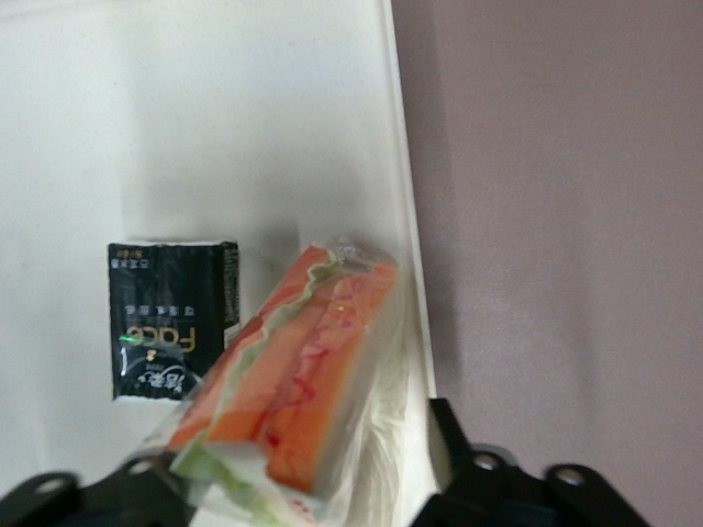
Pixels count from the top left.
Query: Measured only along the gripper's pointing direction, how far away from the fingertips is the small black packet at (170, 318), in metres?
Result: 0.03 metres
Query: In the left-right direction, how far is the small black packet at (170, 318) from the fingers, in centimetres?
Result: Left by 7 centimetres
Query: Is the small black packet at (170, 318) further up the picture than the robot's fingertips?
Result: Yes
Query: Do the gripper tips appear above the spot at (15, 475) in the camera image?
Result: Yes
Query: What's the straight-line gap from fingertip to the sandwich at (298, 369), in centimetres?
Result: 4 centimetres
